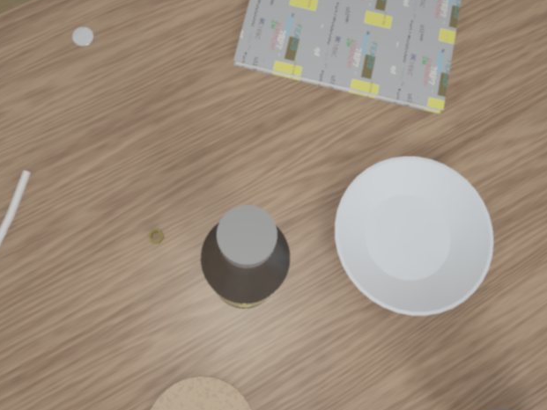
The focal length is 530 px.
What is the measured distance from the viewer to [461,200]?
49.8cm

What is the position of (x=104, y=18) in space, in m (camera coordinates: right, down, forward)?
(-0.171, -0.189, 0.535)

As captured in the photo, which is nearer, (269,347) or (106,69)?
(269,347)

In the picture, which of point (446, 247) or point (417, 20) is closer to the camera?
point (446, 247)

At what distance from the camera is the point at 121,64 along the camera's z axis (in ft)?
1.723

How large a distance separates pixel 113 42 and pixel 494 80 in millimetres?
392

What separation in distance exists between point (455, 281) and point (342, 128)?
0.182 m

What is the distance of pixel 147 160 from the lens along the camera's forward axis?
1.658 feet

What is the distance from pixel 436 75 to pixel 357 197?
15.7 cm

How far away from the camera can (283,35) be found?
0.532m

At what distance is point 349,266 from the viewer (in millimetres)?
472

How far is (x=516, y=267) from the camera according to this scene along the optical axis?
19.83 inches

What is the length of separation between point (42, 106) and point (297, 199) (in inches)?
10.32

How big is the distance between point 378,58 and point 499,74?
0.131 m

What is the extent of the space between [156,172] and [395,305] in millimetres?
253

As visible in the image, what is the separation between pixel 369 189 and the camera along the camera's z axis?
49.7 centimetres

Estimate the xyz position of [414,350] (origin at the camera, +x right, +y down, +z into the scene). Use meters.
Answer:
(0.129, 0.133, 0.481)

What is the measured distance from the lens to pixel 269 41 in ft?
1.736

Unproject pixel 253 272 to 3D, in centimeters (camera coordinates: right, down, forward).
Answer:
(-1.1, 3.8, 29.9)

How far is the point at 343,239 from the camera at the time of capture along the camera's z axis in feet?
1.573
